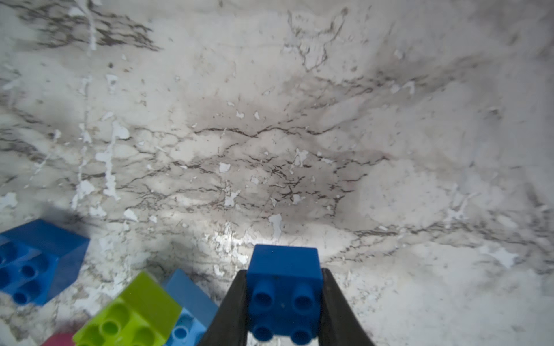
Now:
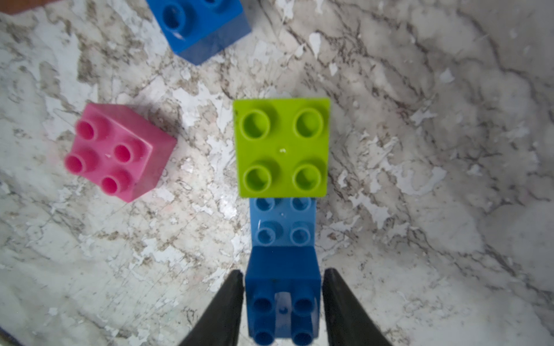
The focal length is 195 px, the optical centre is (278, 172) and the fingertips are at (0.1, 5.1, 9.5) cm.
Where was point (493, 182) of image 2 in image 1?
[317, 195]
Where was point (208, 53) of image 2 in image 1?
[76, 269]
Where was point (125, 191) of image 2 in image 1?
out of view
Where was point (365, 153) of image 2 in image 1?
[217, 245]
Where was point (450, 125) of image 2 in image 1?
[255, 189]
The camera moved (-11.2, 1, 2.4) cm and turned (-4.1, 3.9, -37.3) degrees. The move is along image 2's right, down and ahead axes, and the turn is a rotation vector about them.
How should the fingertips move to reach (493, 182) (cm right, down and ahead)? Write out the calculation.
In image 1: (317, 195)
Lens distortion: small
Without the rotation = (317, 195) rotated by (4.1, -3.9, 37.3) degrees = (287, 196)
Disparity in x = 287 - 493 = -206 px
Pixels from centre = 287 - 278 = 9 px
Depth = (focal length · move right - pixels from centre · move ahead) / disparity = (195 · (-11.2) - 9 · 2.4) / (-206) = (-2184 - 21.6) / (-206) = -2205.6 / (-206) = 10.7 cm
Right of the camera = (x - centre x) · depth / focal length = (493 - 278) · 10.7 / 195 = 11.8 cm
Down from the camera = (y - centre y) · depth / focal length = (182 - 172) · 10.7 / 195 = 0.5 cm
From the fingertips = (right, down, depth) - fingertips = (11.8, 0.5, 10.7) - (0.1, 5.1, 9.5) = (11.7, -4.6, 1.2) cm
Would the fingertips close on that exact spot? no
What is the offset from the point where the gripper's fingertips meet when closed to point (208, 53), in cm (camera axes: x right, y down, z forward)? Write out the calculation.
In image 1: (76, 269)
Lens distortion: small
Without the rotation = (76, 269) rotated by (4.1, -3.9, 37.3) degrees = (33, 105)
Disparity in x = 33 - 208 = -175 px
Pixels from centre = 33 - 278 = -245 px
Depth = (focal length · move right - pixels from centre · move ahead) / disparity = (195 · (-11.2) - (-245) · 2.4) / (-175) = (-2184 - (-588)) / (-175) = -1596 / (-175) = 9.1 cm
Right of the camera ≈ -3.3 cm
Down from the camera ≈ -5.2 cm
From the fingertips = (right, down, depth) - fingertips = (-3.3, -5.2, 9.1) - (0.1, 5.1, 9.5) = (-3.4, -10.3, -0.4) cm
Would the fingertips close on that exact spot? no
